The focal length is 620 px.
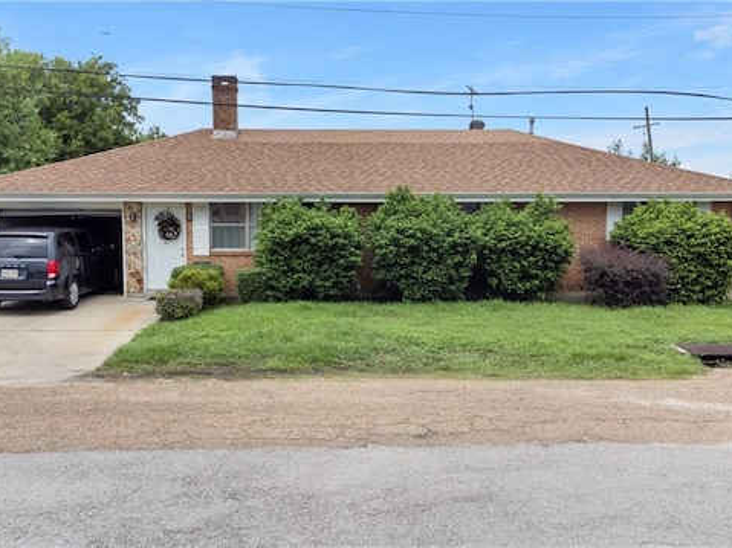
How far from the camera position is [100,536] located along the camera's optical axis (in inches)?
134

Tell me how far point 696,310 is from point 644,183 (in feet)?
14.3

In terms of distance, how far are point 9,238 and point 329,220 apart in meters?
6.37

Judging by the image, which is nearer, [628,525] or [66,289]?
[628,525]

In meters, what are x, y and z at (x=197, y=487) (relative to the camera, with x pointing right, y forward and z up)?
(-1.12, 4.06, -1.42)

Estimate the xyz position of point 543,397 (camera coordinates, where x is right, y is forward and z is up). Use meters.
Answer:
(1.85, 6.49, -1.29)

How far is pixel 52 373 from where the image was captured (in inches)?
293

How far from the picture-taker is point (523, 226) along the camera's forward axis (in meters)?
13.4

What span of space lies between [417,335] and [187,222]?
7574 millimetres

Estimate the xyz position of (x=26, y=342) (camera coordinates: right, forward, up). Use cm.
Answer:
(-518, 925, -105)

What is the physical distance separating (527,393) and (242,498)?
376 cm

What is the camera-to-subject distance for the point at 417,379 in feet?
23.9

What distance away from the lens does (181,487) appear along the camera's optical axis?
406 centimetres

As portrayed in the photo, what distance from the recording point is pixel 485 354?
846cm

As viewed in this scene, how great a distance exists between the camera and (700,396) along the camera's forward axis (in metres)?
6.68

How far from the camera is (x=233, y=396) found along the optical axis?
642 centimetres

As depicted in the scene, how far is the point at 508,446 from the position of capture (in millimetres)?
4949

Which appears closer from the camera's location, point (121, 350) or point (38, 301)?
point (121, 350)

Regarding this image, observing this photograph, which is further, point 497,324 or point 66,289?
point 66,289

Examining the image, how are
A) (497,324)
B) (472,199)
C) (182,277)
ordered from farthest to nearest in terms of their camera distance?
(472,199)
(182,277)
(497,324)

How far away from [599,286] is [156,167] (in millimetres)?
11113

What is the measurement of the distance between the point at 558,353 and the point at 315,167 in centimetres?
968

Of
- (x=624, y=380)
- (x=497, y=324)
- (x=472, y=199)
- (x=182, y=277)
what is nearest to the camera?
(x=624, y=380)
